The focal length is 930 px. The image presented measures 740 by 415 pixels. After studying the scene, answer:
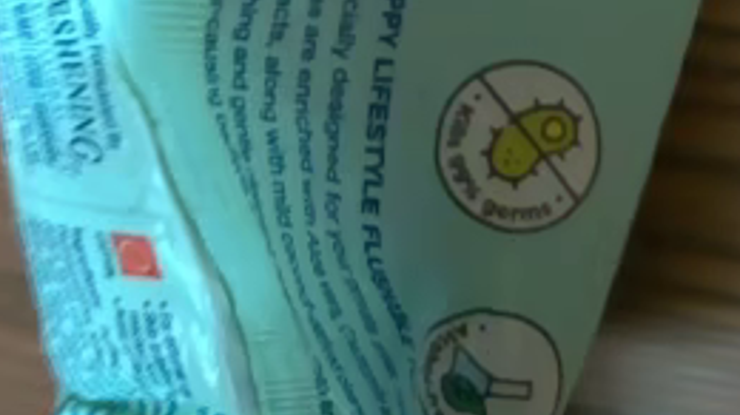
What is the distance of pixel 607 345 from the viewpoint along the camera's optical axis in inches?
4.43

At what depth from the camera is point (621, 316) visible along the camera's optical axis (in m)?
0.111

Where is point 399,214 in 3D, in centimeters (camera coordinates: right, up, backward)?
(0.3, -0.1, -8.5)

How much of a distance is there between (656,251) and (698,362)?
0.015 meters

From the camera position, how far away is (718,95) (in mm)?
99

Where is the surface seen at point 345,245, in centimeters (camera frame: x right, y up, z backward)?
(-0.2, -0.4, -8.8)

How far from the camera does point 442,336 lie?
0.279 feet

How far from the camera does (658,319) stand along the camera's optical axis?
110mm

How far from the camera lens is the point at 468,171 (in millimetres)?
82

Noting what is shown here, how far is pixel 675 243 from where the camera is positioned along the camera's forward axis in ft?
0.348

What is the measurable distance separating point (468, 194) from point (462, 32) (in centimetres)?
1.4

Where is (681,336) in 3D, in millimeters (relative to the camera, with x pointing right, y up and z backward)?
(38, -16, -109)

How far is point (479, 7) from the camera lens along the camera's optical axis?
7.9 cm

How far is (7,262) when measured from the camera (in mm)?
138
